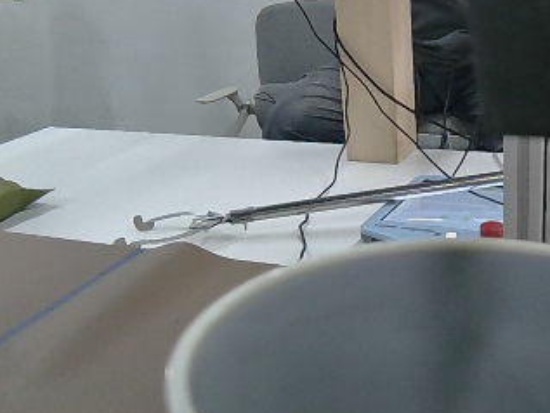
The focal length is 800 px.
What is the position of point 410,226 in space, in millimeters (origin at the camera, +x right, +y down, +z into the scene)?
(166, 25, 975)

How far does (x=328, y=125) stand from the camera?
1501 millimetres

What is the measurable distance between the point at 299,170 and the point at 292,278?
47.11 inches

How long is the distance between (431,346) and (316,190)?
3.599 feet

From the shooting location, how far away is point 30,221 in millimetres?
1231

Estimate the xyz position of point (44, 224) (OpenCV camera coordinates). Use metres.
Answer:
(-0.327, 0.026, 1.208)

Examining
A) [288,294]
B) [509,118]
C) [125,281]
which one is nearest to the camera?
[288,294]

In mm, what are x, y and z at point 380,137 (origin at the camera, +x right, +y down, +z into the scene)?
(174, -113, 1314)

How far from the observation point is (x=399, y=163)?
1317mm

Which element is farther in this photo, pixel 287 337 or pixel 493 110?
pixel 493 110

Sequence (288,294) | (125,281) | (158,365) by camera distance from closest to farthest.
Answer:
1. (288,294)
2. (158,365)
3. (125,281)

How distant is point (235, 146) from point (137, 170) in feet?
0.631

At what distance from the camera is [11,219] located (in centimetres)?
125.2

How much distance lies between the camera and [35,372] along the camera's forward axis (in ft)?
2.009

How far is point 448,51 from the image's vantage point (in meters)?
1.560

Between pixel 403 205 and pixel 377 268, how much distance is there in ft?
3.023

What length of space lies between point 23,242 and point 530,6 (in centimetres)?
78.0

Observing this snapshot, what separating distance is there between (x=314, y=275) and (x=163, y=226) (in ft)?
3.331

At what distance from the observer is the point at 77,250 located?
0.826 m

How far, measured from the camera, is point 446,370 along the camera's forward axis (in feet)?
0.466

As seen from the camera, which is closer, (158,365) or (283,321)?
(283,321)

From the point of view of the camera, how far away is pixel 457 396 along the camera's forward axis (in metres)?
0.144

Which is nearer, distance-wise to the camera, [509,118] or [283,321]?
[283,321]
